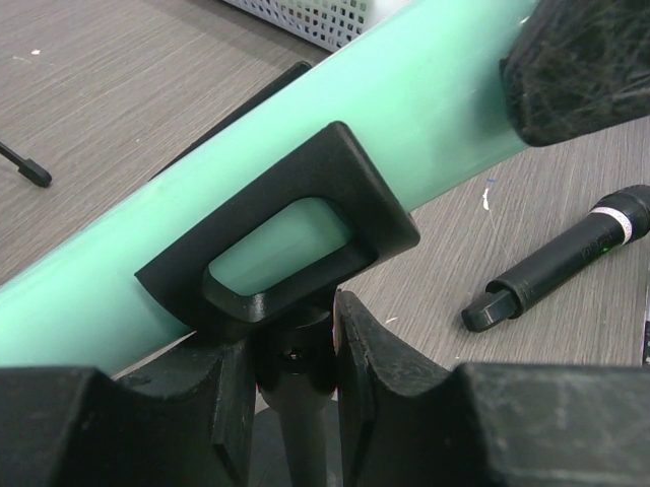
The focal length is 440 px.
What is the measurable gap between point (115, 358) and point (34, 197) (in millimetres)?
293

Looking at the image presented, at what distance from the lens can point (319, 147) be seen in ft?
0.221

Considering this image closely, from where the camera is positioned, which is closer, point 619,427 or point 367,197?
point 619,427

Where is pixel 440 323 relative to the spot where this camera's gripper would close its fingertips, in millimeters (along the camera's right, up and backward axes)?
(93, -39, -172)

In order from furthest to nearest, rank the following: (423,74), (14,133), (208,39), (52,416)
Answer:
(208,39) → (14,133) → (423,74) → (52,416)

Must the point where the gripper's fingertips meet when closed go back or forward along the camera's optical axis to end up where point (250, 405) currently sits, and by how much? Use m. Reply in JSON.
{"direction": "back", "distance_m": 0.041}

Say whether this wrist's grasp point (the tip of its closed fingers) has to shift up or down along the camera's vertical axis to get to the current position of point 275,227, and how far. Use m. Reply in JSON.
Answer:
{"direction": "up", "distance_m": 0.021}

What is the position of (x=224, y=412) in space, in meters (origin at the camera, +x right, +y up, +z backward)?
(-0.017, -0.029, -0.075)

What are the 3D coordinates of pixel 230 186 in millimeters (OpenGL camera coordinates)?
(-16, 10, -75)

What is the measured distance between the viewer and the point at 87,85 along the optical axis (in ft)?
1.309

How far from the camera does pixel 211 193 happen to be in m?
0.075

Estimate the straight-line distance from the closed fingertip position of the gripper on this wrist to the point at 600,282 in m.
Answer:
0.330

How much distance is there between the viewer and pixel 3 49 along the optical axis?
0.406 meters

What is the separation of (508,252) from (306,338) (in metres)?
0.316

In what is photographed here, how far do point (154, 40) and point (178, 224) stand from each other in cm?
46.7

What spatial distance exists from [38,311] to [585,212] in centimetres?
45.9

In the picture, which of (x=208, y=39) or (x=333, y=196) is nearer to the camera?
(x=333, y=196)

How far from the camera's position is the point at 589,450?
3.1 centimetres

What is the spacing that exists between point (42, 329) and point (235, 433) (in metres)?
0.043

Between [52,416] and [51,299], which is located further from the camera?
[51,299]

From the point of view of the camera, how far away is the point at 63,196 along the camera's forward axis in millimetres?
321

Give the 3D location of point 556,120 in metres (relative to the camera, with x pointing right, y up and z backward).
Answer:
(0.031, 0.017, -0.061)

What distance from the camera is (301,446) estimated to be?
125 mm

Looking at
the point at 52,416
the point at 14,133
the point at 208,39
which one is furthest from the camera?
the point at 208,39

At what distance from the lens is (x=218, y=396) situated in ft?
0.234

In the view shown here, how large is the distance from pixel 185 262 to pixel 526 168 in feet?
1.458

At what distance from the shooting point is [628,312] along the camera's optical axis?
361 millimetres
